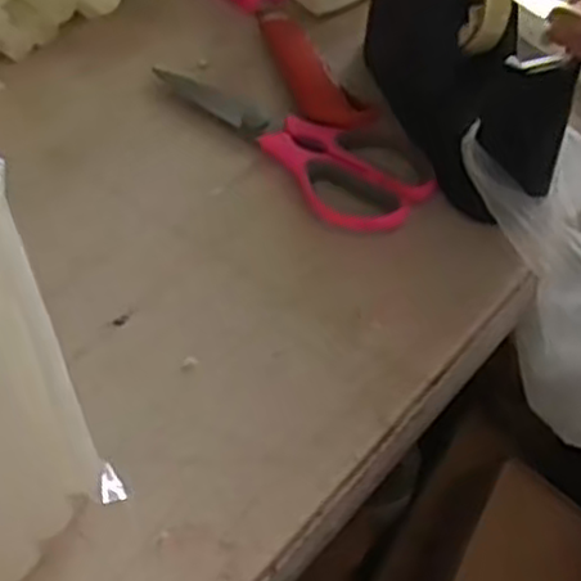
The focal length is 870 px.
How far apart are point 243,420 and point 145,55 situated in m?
0.304

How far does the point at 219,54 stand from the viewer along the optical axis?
615mm

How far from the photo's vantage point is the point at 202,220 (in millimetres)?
516

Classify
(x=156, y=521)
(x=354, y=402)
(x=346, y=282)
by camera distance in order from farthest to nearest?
1. (x=346, y=282)
2. (x=354, y=402)
3. (x=156, y=521)

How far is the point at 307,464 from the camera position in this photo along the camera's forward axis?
41.9 centimetres

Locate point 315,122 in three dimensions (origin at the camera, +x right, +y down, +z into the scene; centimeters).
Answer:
(1.6, -10.6, 55.5)

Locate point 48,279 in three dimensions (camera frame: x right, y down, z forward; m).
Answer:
(-0.133, -0.006, 0.475)

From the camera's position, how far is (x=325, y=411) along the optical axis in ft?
1.436

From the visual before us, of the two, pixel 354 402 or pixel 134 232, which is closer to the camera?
pixel 354 402

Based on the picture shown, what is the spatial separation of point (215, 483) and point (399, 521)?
587mm

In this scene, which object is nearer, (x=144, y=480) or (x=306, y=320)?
(x=144, y=480)

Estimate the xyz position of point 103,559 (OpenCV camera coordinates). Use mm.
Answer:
(-84, 121, 385)

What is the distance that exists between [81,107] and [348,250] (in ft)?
0.698

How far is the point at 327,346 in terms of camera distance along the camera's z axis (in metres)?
0.462

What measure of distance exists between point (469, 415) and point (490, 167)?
572 mm

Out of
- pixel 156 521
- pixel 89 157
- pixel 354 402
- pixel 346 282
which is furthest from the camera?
pixel 89 157

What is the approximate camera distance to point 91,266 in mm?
486

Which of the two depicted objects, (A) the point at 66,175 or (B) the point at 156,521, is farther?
(A) the point at 66,175

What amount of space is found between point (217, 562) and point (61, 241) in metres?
0.208

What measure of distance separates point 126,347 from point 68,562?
4.59 inches

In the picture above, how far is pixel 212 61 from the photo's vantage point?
2.003ft

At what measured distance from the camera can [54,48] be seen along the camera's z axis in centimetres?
62.8

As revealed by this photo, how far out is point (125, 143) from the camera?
550 mm
